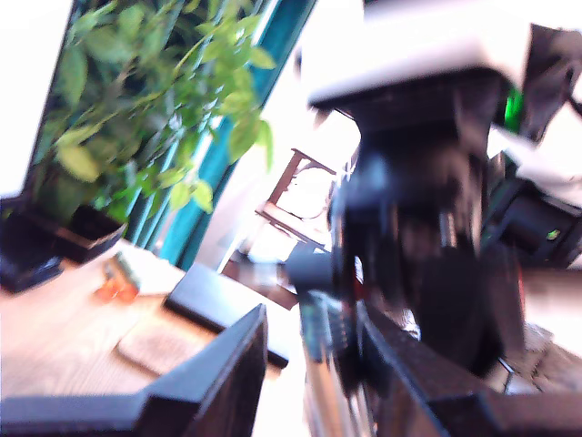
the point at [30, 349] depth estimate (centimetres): 45.1
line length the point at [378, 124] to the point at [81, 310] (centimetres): 52.4
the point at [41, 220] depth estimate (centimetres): 60.4
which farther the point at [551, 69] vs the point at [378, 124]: point at [551, 69]
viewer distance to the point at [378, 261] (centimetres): 17.8
